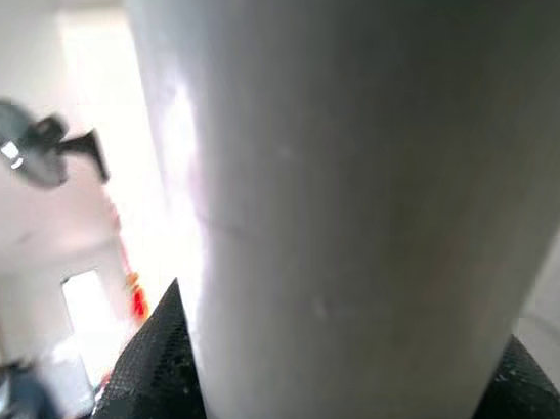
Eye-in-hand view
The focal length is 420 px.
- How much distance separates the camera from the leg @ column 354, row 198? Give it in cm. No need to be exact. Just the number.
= 5
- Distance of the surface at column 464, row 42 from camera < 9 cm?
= yes
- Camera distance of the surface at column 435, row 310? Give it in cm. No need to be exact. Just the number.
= 5
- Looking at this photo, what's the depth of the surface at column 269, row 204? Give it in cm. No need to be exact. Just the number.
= 5
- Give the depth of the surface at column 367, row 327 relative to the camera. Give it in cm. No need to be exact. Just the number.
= 5
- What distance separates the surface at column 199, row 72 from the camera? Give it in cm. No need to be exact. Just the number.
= 4
